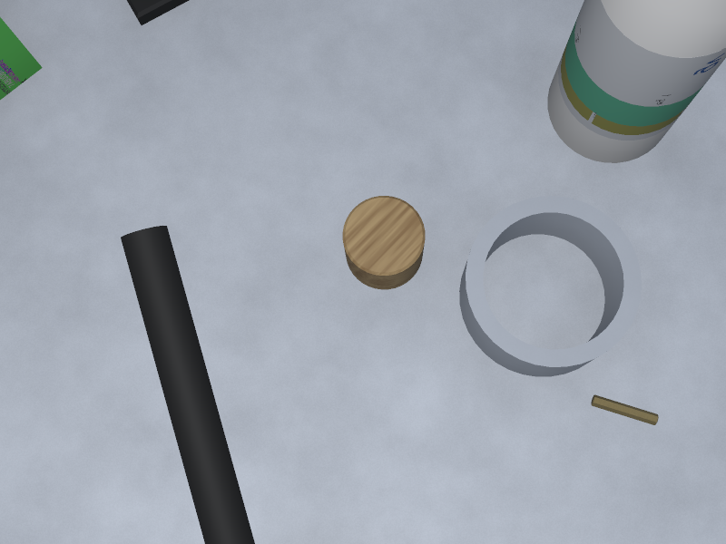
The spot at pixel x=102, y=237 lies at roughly fifty-nine centimetres from the camera.
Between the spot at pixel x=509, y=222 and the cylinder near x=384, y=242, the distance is seven centimetres.
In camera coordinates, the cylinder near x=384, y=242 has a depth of fifty-four centimetres.
